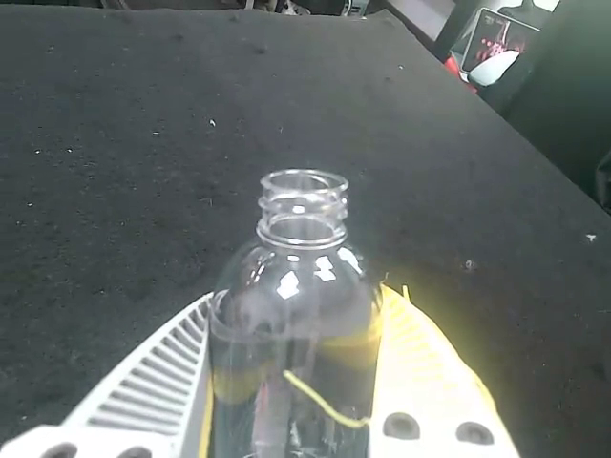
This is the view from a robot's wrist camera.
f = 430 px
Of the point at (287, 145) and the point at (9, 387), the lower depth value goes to the point at (9, 387).
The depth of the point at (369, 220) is 33 cm.
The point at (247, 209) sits 32 cm from the camera.
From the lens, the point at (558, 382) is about 25 cm away.
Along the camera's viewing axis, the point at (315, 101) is 46 cm out.
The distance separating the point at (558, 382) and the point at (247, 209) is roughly 23 cm.
